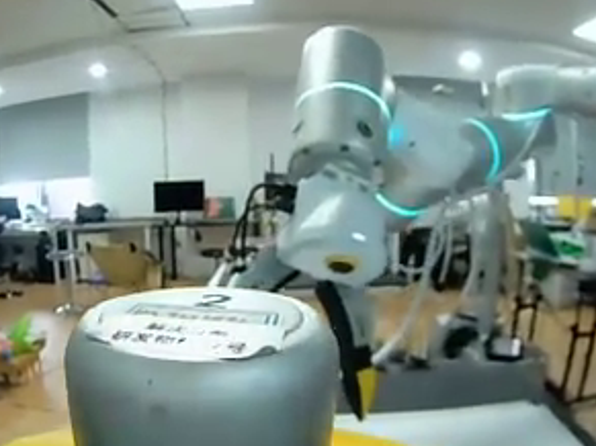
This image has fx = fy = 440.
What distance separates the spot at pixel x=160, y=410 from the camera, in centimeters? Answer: Maybe 5.8 centimeters.
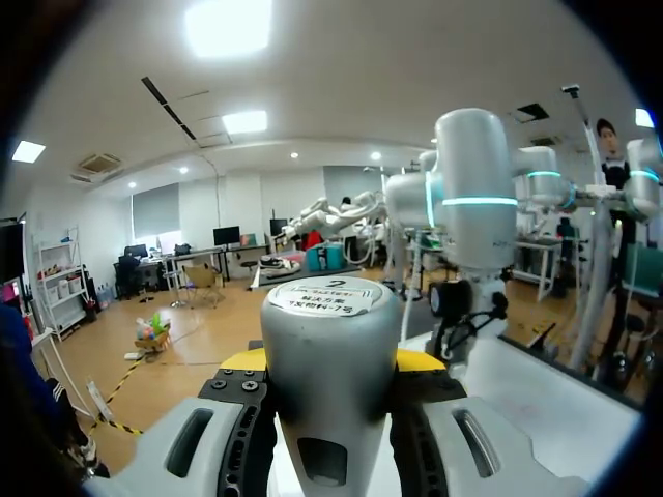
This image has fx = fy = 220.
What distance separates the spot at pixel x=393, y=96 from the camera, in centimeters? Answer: Maybe 218.6 centimeters.
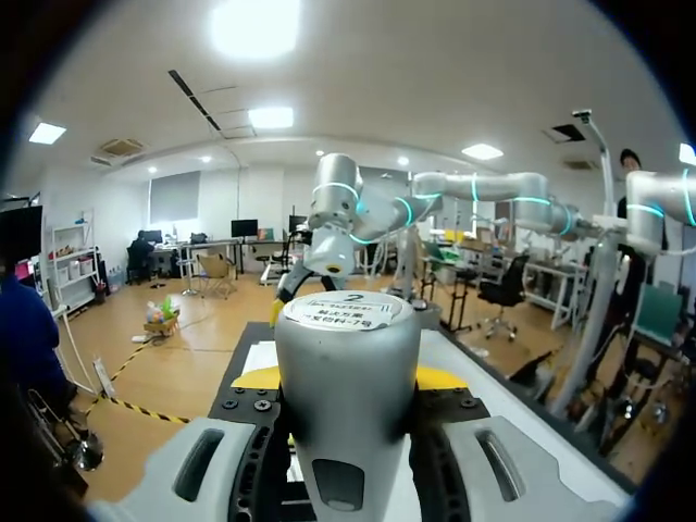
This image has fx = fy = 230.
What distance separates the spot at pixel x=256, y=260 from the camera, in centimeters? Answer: Maybe 461.0 centimeters.
